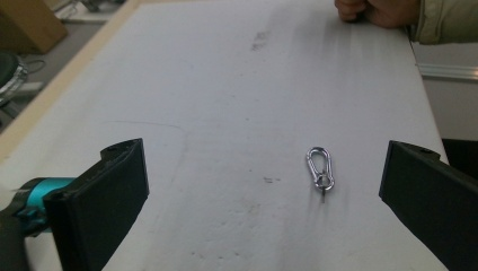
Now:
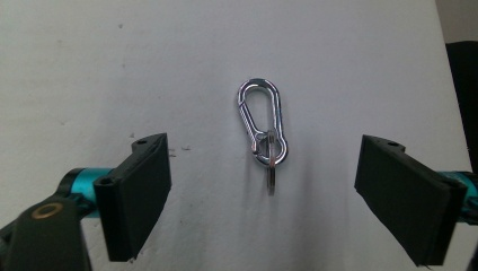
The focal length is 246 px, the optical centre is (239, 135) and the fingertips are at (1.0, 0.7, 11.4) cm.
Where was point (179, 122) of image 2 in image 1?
[274, 166]
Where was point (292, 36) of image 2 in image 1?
[339, 127]
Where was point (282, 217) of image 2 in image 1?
[330, 220]
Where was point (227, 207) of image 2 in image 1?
[298, 211]
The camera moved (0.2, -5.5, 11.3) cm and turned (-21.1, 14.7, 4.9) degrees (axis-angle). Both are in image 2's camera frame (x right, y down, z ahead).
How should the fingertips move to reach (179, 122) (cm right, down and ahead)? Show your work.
In image 1: (274, 166)
Lens distortion: small
With the camera's turn undone = (274, 166) rotated by (21.1, -14.7, -4.9) degrees = (209, 73)
Shift in y = 73 − 122 = -49 px
Pixels from centre = 73 − 135 = -62 px
Depth = (focal length × move down − pixels from centre × move ahead) / shift = (246 × (-5.5) − (-62) × 11.3) / (-49) = (-1353 − (-700.6)) / (-49) = -652.4 / (-49) = 13.3 cm
Right of the camera = (x − centre x) × depth / focal length = (179 − 239) × 13.3 / 246 = -3.2 cm
Down from the camera = (y − centre y) × depth / focal length = (122 − 135) × 13.3 / 246 = -0.7 cm
Offset = (right, down, depth) − fingertips = (-3.2, -0.7, 13.3) − (1.0, 0.7, 11.4) = (-4.2, -1.4, 1.9) cm
Would the fingertips close on that exact spot? no
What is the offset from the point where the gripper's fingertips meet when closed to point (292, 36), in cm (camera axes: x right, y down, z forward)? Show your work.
In image 1: (339, 127)
Lens distortion: small
With the camera's turn undone = (339, 127) rotated by (21.1, -14.7, -4.9) degrees = (271, 28)
Shift in x = 271 − 292 = -21 px
Pixels from centre = 271 − 239 = 32 px
Depth = (focal length × move right − pixels from centre × move ahead) / shift = (246 × 0.2 − 32 × 11.3) / (-21) = (49.2 − 361.6) / (-21) = -312.4 / (-21) = 14.9 cm
Right of the camera = (x − centre x) × depth / focal length = (292 − 239) × 14.9 / 246 = 3.2 cm
Down from the camera = (y − centre y) × depth / focal length = (36 − 135) × 14.9 / 246 = -6.0 cm
Offset = (right, down, depth) − fingertips = (3.2, -6.0, 14.9) − (1.0, 0.7, 11.4) = (2.2, -6.7, 3.5) cm
Would the fingertips close on that exact spot? no
